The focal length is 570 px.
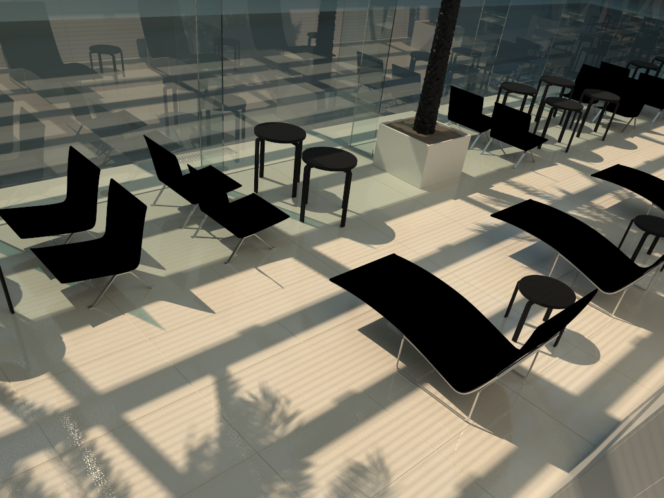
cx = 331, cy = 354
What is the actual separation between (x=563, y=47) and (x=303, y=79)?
22.4ft

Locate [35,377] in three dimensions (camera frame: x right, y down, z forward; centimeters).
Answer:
(-240, 19, 458)

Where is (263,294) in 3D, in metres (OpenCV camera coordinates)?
(-0.71, -0.61, 5.84)

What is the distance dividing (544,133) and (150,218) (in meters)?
7.33

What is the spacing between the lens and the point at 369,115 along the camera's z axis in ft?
29.0

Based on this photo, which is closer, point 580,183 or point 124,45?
point 124,45

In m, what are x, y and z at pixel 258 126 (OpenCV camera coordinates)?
(-0.97, -3.00, 7.43)

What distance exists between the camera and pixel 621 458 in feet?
10.3

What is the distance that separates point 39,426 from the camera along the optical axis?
421cm

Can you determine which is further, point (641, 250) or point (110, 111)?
point (641, 250)

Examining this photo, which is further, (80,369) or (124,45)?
(124,45)

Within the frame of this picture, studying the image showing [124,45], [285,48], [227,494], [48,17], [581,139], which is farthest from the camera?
[581,139]

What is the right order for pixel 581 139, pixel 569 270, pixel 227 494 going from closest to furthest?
pixel 227 494 < pixel 569 270 < pixel 581 139

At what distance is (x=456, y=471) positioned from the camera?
4.33m

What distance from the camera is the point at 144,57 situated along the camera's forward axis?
6367 mm

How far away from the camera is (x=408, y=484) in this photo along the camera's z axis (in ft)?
13.7

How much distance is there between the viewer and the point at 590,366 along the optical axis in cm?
553

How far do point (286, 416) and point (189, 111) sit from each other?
4.58 metres

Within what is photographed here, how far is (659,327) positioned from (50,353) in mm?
6151

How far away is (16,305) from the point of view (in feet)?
17.2

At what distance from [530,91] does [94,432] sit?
393 inches

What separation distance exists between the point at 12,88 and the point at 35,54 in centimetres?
41

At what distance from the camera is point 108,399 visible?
449cm
